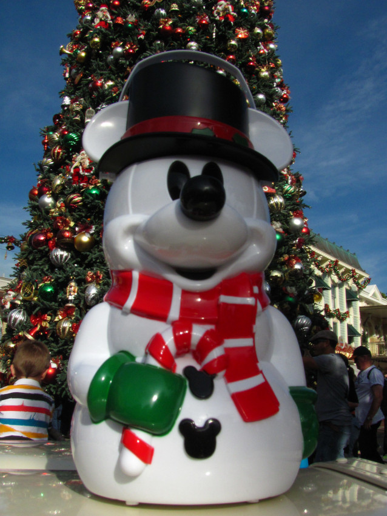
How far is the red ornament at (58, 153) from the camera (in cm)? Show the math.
Opposite edges: (57, 145), (57, 163)
True span ≈ 22.5 cm
Apparent span = 163 − 145 = 18 px
Focal length ≈ 420 px
Depth = focal length × true span ÷ apparent span = 420 × 22.5 ÷ 18 = 525.0 cm
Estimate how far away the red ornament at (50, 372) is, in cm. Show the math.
Opposite edges: (55, 362), (45, 384)
True span ≈ 24.0 cm
Apparent span = √((55 − 45)² + (384 − 362)²) = 24 px
Depth = focal length × true span ÷ apparent span = 420 × 24.0 ÷ 24 = 420.0 cm
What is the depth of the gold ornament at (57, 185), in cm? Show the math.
Opposite edges: (58, 175), (58, 193)
True span ≈ 20.8 cm
Apparent span = 193 − 175 = 18 px
Depth = focal length × true span ÷ apparent span = 420 × 20.8 ÷ 18 = 485.3 cm
